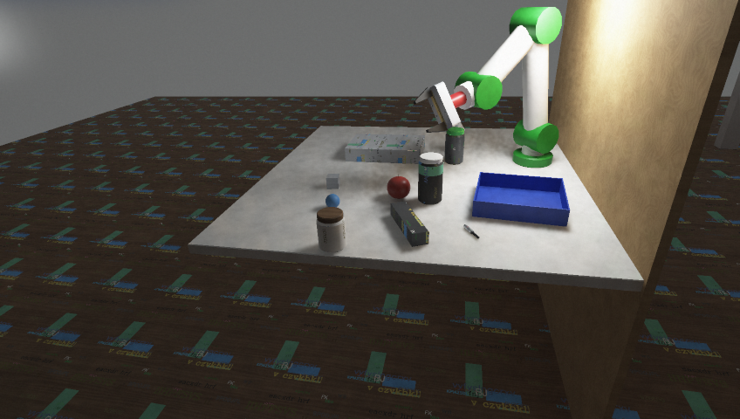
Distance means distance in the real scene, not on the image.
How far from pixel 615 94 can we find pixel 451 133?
51.8 cm

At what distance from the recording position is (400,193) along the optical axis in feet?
4.022

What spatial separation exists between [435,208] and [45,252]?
231.8cm

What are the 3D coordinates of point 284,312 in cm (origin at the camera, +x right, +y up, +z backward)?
(-37.2, -44.7, -177.4)

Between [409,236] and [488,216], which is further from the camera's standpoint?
[488,216]

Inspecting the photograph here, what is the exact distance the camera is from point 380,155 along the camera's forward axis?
5.048 feet

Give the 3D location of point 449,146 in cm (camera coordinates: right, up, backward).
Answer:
(28.6, 22.7, -147.1)

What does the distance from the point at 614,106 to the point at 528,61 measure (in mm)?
329

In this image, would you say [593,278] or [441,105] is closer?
[593,278]

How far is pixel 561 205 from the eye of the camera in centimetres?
117.1

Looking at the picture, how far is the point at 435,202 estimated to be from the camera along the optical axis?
120.7 centimetres

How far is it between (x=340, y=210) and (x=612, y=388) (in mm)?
783

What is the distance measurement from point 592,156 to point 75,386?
6.260ft

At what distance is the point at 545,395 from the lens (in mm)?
1355

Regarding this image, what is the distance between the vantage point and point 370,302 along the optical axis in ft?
5.948

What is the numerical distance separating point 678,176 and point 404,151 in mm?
892

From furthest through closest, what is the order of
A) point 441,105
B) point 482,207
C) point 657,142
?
point 441,105 → point 482,207 → point 657,142

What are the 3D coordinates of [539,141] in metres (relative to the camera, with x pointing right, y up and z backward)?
(0.577, 0.230, -1.394)

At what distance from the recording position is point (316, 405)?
4.456ft

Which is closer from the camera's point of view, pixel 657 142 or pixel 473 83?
pixel 657 142

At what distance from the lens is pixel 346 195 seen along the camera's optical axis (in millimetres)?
1303

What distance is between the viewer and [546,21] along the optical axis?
1.209 meters

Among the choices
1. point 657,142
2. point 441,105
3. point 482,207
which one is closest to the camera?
point 657,142
